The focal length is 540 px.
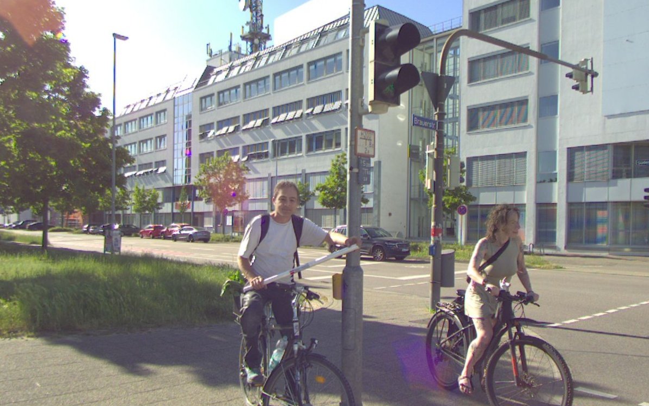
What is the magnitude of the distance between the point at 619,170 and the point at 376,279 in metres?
30.1

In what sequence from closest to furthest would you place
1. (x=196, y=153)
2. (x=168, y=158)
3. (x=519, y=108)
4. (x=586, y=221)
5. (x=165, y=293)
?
1. (x=165, y=293)
2. (x=586, y=221)
3. (x=519, y=108)
4. (x=196, y=153)
5. (x=168, y=158)

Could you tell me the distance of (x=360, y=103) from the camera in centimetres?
412

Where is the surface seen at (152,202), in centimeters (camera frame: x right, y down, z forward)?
(-2033, -5, 6218)

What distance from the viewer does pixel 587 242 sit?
3628 cm

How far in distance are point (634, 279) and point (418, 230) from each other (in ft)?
114

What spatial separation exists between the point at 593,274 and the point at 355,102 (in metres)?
17.6

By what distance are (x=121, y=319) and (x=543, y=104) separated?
3685 centimetres

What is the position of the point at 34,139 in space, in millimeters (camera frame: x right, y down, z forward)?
(-8191, -1740, 14740)

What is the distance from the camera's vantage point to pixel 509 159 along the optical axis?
4294cm

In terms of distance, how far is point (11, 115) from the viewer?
15867 millimetres

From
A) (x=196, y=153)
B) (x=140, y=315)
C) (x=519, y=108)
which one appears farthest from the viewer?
(x=196, y=153)

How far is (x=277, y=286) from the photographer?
401cm

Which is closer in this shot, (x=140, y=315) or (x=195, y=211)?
(x=140, y=315)

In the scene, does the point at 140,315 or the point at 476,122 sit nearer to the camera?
the point at 140,315

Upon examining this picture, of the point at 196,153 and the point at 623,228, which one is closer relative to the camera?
the point at 623,228

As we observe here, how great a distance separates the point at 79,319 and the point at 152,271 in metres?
5.62

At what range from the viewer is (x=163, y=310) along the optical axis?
25.7 feet

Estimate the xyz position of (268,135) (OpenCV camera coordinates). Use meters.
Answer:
(-6.23, -7.08, 59.04)

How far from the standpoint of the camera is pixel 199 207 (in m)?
68.8

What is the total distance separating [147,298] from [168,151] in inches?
2726

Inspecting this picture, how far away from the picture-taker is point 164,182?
7509 cm

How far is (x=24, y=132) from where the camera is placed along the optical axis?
49.8 ft
